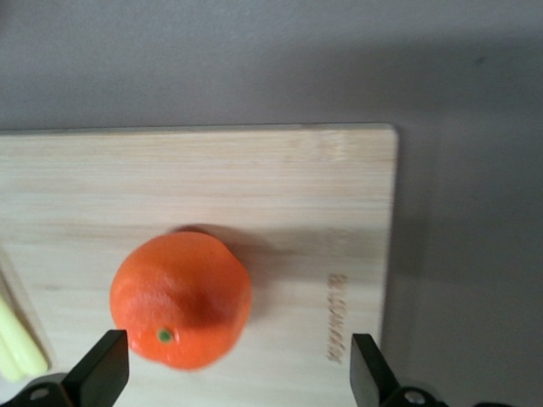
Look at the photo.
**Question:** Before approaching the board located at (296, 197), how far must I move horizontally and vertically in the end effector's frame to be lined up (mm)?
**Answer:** 28 mm to the right, 66 mm up

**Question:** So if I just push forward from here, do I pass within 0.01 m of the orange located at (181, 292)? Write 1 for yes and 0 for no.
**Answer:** 0

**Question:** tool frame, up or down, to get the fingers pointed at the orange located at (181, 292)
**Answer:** up

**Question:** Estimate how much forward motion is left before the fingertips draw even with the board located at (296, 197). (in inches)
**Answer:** 1.9 in

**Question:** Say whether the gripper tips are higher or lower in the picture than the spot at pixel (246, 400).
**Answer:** higher

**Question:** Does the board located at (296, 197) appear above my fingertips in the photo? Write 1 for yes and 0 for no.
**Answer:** 1

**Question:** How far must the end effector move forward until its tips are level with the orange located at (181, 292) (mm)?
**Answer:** 17 mm

